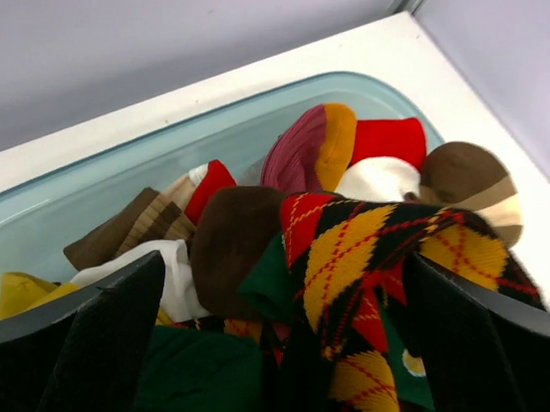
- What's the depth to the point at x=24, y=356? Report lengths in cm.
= 7.2
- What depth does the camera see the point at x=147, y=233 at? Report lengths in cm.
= 24.2
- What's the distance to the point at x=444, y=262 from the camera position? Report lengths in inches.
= 5.5
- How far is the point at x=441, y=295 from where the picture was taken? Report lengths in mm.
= 112
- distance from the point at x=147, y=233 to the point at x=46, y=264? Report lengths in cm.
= 6.2
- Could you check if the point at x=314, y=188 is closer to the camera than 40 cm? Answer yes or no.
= yes
